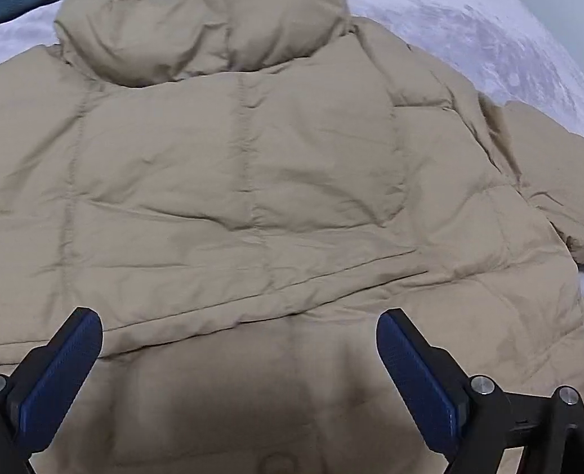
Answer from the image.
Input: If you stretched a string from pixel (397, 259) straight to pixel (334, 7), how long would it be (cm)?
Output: About 18.5 cm.
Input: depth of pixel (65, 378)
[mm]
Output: About 74 mm.
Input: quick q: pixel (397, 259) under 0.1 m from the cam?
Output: No.
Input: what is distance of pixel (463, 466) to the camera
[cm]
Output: About 5.0 cm.
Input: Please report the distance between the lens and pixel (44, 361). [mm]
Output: About 69 mm.
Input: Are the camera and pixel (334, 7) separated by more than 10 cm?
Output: Yes.
